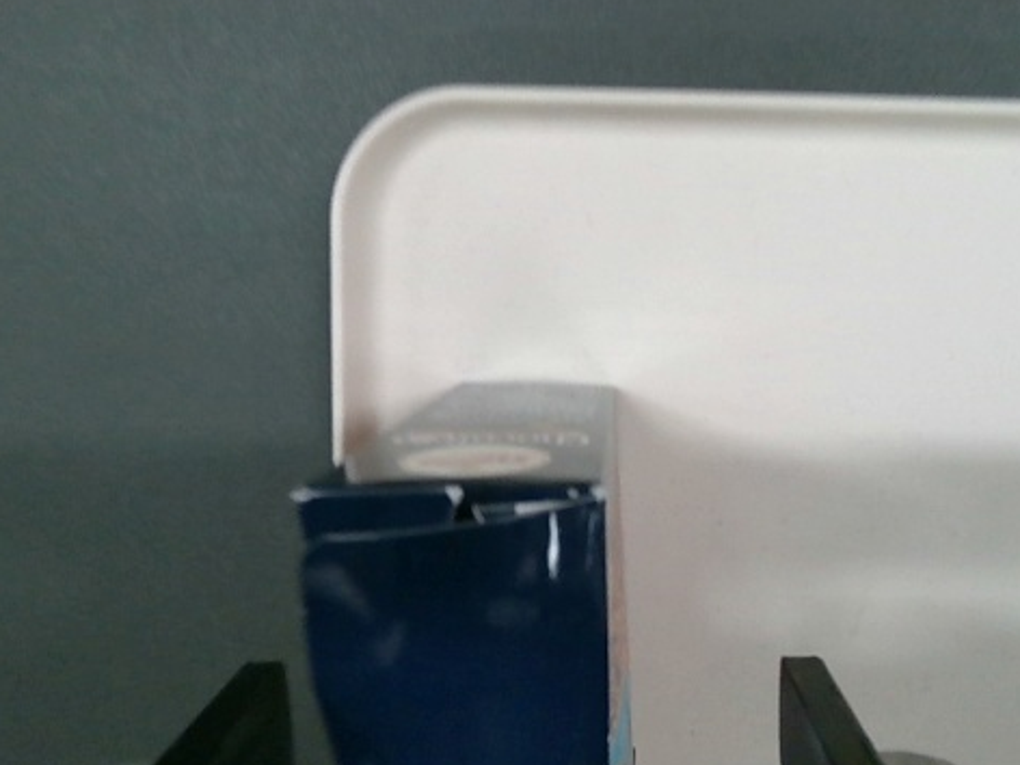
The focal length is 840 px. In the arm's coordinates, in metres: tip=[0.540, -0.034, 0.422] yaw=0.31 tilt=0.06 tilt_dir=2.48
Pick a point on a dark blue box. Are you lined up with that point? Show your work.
Dark blue box: pixel (465, 664)
Going straight down, the gripper lands at: (527, 660)
Offset right in the picture: about -0.004 m
Offset up in the picture: about 0.021 m
Picture right, in the arm's axes = (cos(yaw), sin(yaw)) = (cos(0.31), sin(0.31)) = (0.952, 0.305)
Picture up, in the arm's axes = (-sin(yaw), cos(yaw)) = (-0.305, 0.952)
Move = offset right * picture right + offset up * picture up = -0.004 * (0.952, 0.305) + 0.021 * (-0.305, 0.952) = (-0.010, 0.019) m
Target = tip + move = (0.540, -0.034) + (-0.010, 0.019) = (0.530, -0.015) m
Distance to move = sqrt((-0.010)^2 + 0.019^2) = 0.021 m
Lined up (within 0.02 m)? 0.021 >= 0.02, so no
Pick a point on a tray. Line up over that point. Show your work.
Tray: pixel (930, 340)
Going straight down, the gripper lands at: (527, 660)
Offset right in the picture: about 0.092 m
Offset up in the picture: about 0.059 m
Picture right, in the arm's axes = (cos(yaw), sin(yaw)) = (cos(0.31), sin(0.31)) = (0.952, 0.305)
Picture up, in the arm's axes = (-sin(yaw), cos(yaw)) = (-0.305, 0.952)
Move = offset right * picture right + offset up * picture up = 0.092 * (0.952, 0.305) + 0.059 * (-0.305, 0.952) = (0.070, 0.084) m
Target = tip + move = (0.540, -0.034) + (0.070, 0.084) = (0.610, 0.050) m
Distance to move = sqrt(0.070^2 + 0.084^2) = 0.109 m
Lined up before the move (within 0.02 m)? 0.109 >= 0.02, so no
